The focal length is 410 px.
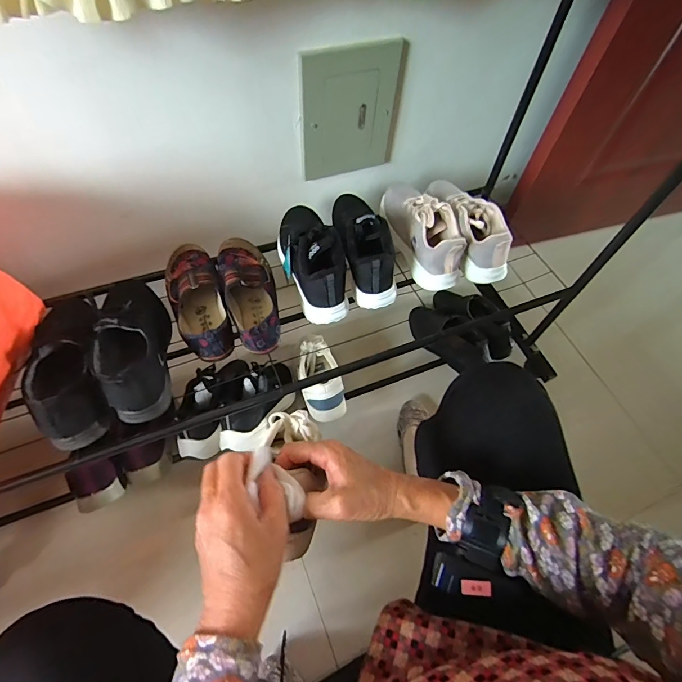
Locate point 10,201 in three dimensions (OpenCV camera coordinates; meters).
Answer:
(-0.504, -0.213, 0.619)

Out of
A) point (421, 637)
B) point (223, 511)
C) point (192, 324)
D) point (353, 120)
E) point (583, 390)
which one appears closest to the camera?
point (223, 511)

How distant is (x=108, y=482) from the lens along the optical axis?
683 mm

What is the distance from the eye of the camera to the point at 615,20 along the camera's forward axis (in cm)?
68.1

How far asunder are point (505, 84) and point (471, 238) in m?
0.290

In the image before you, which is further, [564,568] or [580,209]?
[580,209]

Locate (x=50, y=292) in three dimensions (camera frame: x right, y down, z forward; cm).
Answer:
(-53.8, -8.9, 75.2)

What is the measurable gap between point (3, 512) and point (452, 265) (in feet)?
3.075

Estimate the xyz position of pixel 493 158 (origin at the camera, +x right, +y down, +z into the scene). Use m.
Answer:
(0.316, -0.377, 0.839)

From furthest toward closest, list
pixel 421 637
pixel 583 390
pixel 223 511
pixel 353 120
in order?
pixel 583 390 → pixel 353 120 → pixel 421 637 → pixel 223 511

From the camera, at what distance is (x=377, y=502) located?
351 mm

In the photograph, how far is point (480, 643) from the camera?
0.338 metres

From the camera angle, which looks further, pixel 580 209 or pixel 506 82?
pixel 580 209

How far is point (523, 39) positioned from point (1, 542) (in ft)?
4.166

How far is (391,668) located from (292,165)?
0.762 m

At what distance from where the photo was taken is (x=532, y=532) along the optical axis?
13.03 inches

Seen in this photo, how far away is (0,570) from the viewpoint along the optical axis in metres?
0.736

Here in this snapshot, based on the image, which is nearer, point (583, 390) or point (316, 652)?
point (316, 652)

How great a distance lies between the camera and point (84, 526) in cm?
83.1

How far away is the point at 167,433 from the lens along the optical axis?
2.263 ft

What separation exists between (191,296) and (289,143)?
32.9cm

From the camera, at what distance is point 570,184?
111.1 centimetres

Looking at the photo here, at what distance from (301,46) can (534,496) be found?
68.3 centimetres
